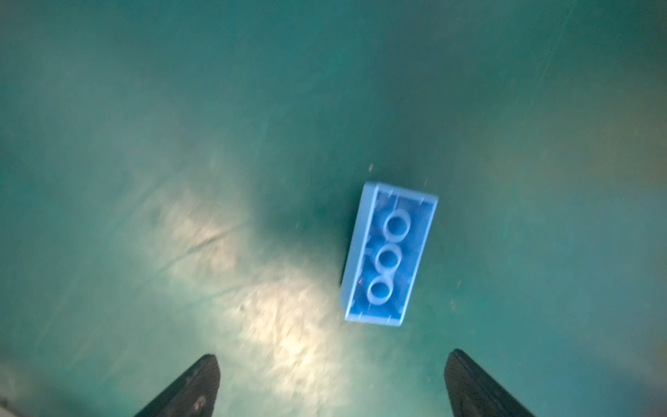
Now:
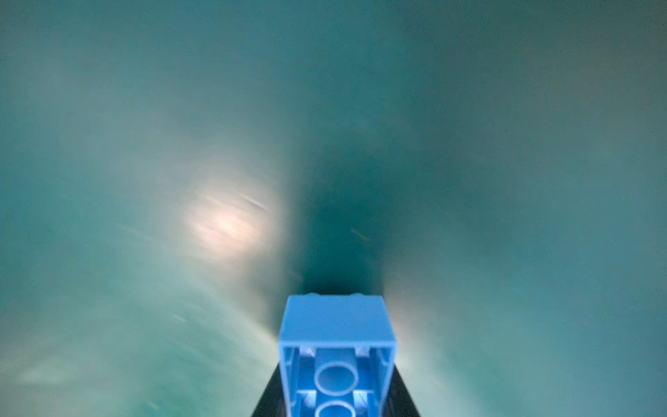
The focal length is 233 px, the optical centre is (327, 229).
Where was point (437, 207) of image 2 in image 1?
[468, 172]
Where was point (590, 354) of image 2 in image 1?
[543, 293]
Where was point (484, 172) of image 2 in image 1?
[492, 155]
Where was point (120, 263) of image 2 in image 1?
[274, 172]
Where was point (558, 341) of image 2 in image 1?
[526, 279]
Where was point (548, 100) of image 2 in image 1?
[523, 123]
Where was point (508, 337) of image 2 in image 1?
[498, 272]
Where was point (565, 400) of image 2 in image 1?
[529, 332]
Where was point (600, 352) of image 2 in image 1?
[549, 291]
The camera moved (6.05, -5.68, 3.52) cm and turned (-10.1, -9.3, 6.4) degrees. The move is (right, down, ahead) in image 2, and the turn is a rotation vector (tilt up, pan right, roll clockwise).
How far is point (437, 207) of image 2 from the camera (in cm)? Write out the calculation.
Same point in image 1: (468, 172)
Lens distortion: small
Corrected for the turn = (468, 172) rotated by (10.1, 9.3, -6.4) degrees = (528, 94)
Disparity in y = 94 - 207 = -113 px
Pixels from centre = 94 - 229 = -135 px
Depth = (focal length * move down - pixels from centre * move ahead) / disparity = (233 * (-5.68) - (-135) * 3.52) / (-113) = (-1323.44 - (-475.2)) / (-113) = -848.24 / (-113) = 7.5 cm
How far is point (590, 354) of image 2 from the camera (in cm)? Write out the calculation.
Same point in image 1: (543, 293)
Lens distortion: small, but non-square pixels can throw off triangulation
Estimated depth: about 10.5 cm
